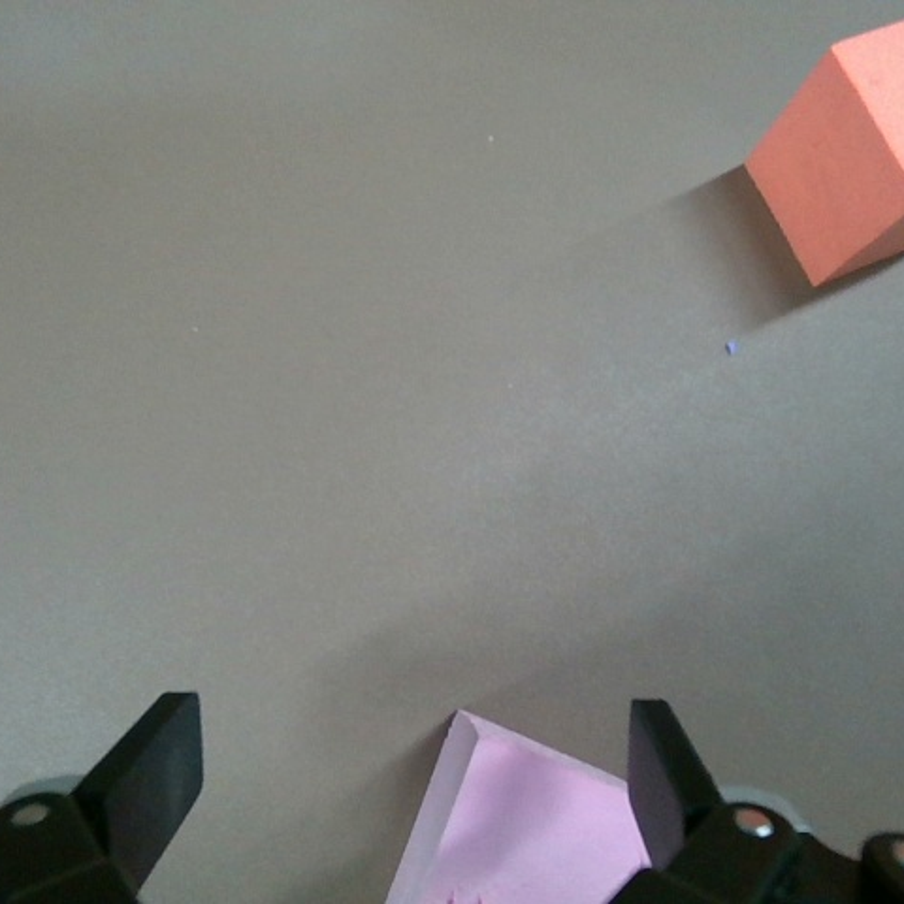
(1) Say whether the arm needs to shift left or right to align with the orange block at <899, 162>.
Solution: right
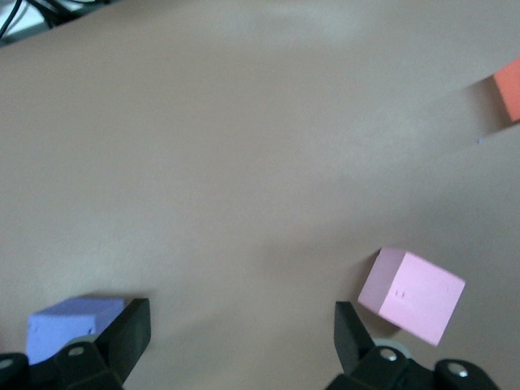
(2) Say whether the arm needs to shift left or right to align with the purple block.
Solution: left
